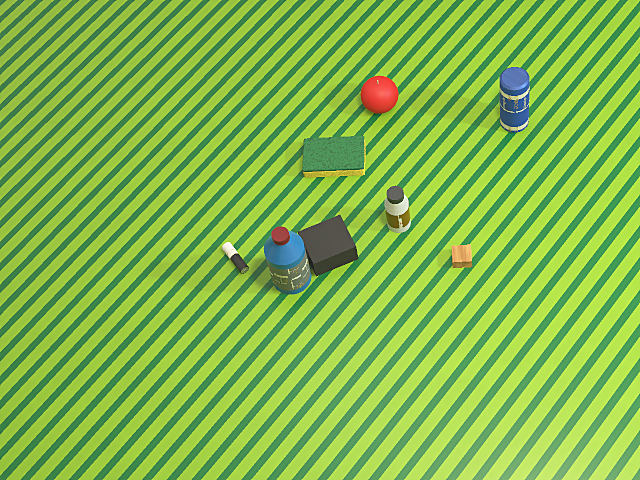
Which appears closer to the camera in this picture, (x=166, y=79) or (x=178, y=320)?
(x=178, y=320)

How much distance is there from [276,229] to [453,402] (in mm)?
412

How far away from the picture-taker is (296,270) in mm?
2303

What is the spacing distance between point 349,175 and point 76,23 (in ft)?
2.312

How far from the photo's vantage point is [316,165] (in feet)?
8.116

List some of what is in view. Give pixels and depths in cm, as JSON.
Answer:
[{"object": "block", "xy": [461, 256], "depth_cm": 234.0}, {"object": "can", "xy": [514, 99], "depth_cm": 240.1}]

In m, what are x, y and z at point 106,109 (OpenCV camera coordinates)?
(-0.418, -0.255, 2.637)

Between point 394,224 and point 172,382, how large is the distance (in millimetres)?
477

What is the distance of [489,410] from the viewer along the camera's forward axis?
220.3 centimetres

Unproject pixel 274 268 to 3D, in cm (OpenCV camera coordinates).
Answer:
(-7.8, 4.9, 229.8)

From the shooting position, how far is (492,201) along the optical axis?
2.416 metres

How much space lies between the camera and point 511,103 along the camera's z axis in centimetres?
241.3

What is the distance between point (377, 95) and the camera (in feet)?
8.199

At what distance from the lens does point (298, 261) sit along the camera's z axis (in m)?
2.288

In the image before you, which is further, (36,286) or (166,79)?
(166,79)

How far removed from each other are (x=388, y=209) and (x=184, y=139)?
0.461m

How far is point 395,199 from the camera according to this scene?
2.326m
